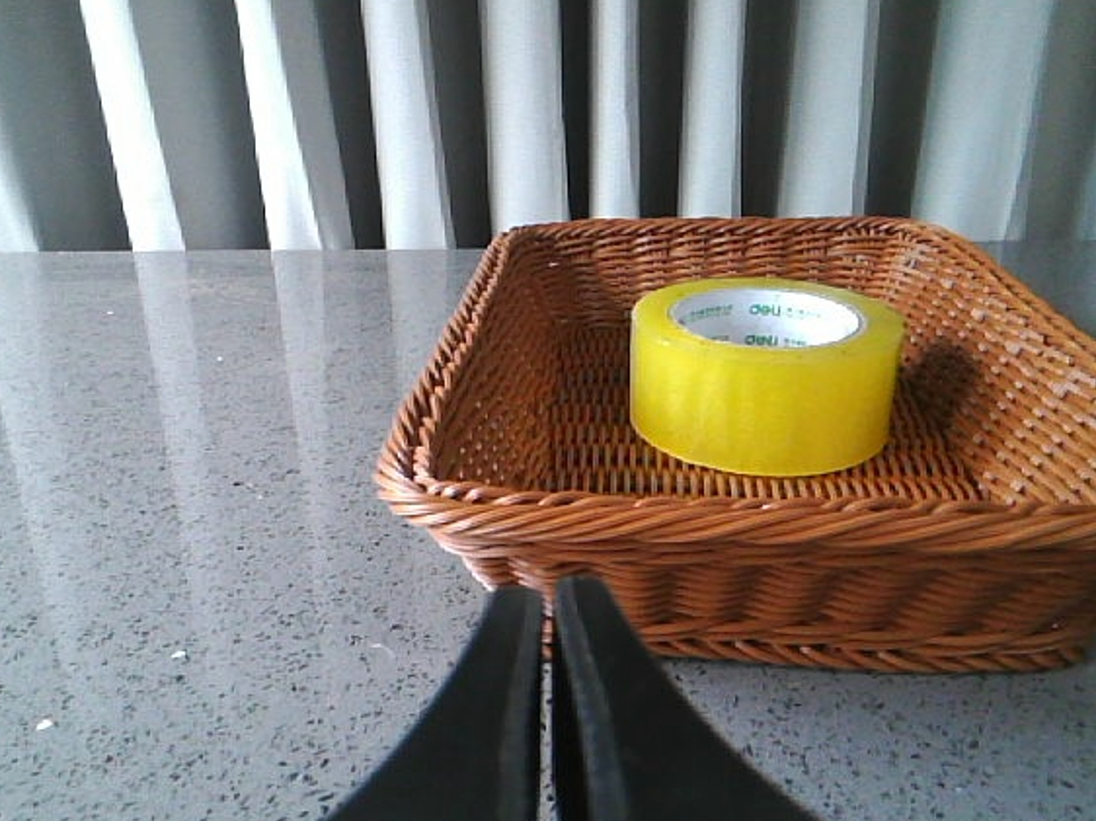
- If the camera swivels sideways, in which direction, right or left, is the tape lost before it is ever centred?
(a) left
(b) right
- a
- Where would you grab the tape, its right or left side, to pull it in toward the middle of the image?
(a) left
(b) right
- a
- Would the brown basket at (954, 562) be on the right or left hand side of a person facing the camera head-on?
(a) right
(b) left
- b
